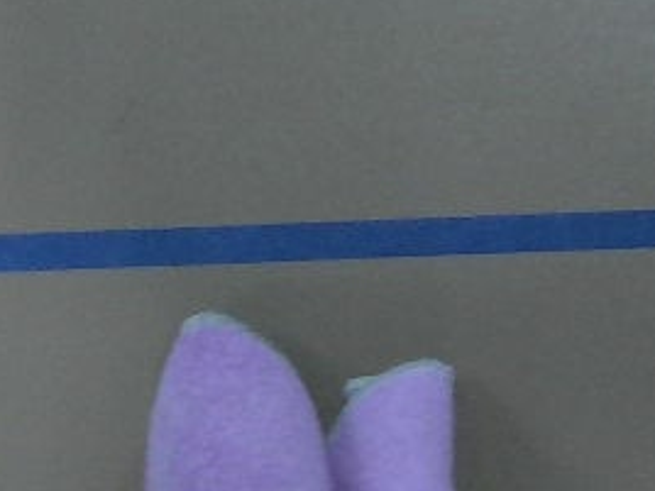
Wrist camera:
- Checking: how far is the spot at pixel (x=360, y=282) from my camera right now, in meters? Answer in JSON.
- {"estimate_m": 0.297}
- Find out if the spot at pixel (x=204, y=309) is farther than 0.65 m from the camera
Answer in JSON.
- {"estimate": false}
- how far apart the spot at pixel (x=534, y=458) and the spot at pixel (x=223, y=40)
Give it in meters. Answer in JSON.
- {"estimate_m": 0.137}
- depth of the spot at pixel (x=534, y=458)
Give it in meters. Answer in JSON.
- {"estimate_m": 0.288}
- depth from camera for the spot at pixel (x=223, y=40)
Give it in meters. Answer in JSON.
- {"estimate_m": 0.306}
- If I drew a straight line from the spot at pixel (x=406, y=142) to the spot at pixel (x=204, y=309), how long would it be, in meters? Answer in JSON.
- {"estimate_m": 0.068}
